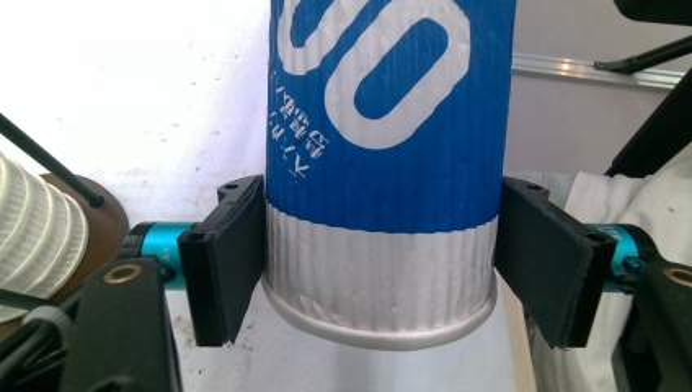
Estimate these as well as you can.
Say whether point (x=604, y=57) is located less than 150 centimetres from the camera that shot this. Reply YES or NO.

YES

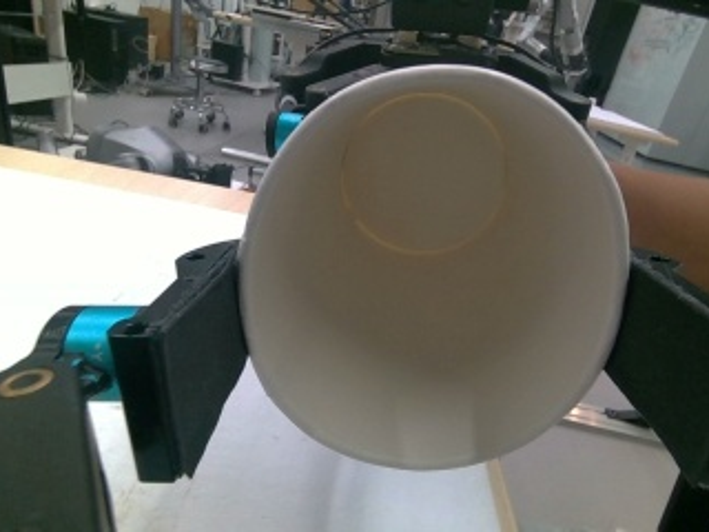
Say whether point (x=91, y=76) is located less than 200 centimetres from the camera that shot this. Reply YES or NO.

NO

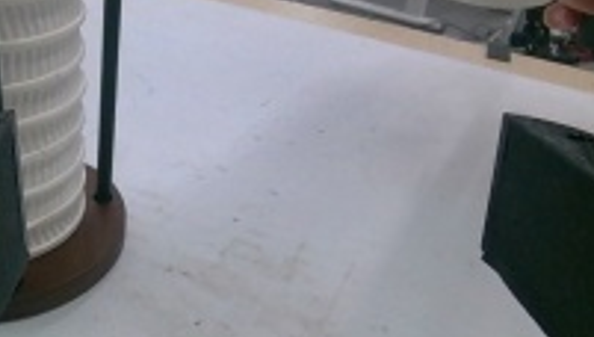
Say whether point (x=350, y=140) is located less than 60 centimetres from the camera that shot this. Reply YES or NO.

YES

